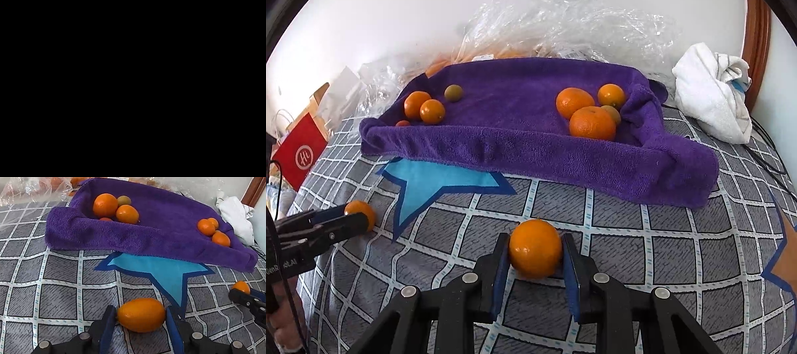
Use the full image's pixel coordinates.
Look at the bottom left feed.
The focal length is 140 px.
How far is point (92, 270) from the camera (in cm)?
14.8
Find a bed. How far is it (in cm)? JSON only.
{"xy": [29, 279], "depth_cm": 11.4}
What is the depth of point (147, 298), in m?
0.12
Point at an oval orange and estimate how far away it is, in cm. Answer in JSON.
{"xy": [141, 315], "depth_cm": 10.6}
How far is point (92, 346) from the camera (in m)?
0.07
